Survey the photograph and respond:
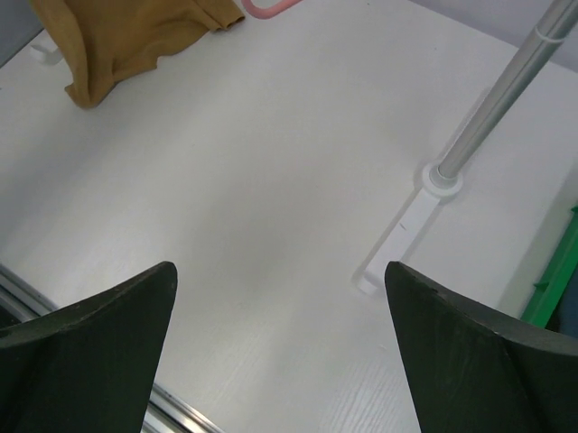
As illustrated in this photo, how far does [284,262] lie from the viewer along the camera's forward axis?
0.45m

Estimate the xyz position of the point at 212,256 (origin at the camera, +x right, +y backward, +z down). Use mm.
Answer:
(-98, -456, 48)

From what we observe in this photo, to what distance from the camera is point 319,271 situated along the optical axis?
0.45 m

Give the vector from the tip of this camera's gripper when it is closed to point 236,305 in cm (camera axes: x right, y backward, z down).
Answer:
(-6.1, -28.7, 8.6)

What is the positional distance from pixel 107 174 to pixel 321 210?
306mm

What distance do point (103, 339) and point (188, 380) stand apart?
1.189ft

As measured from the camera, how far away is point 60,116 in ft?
1.75

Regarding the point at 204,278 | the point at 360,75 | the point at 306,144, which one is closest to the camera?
the point at 204,278

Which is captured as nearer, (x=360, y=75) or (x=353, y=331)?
(x=353, y=331)

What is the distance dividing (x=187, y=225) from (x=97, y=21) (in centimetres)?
36.0

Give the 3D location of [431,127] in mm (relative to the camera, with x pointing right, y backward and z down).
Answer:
(209, -517, -135)

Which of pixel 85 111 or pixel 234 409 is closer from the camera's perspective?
pixel 234 409

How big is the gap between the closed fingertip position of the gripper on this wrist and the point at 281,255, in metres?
0.31

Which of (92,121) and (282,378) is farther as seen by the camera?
(92,121)

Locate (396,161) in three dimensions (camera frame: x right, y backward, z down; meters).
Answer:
(0.152, -0.499, -0.081)

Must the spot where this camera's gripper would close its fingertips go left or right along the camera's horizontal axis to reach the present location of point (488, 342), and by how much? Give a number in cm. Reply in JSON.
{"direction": "right", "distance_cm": 4.7}

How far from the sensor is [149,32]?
1.825 ft

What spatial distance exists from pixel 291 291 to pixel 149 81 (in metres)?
0.39

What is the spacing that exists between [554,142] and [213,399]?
0.58 metres

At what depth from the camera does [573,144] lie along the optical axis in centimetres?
50.6

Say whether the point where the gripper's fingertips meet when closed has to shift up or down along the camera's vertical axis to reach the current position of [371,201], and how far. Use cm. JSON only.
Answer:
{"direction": "up", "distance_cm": 4.4}

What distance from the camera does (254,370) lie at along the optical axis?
1.348 ft

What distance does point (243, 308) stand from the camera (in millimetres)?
435

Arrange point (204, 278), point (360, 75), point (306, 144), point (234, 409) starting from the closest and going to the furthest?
1. point (234, 409)
2. point (204, 278)
3. point (306, 144)
4. point (360, 75)

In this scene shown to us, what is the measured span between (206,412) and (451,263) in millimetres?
346

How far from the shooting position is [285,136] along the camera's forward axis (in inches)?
20.24

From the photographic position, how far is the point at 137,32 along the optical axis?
55.3cm
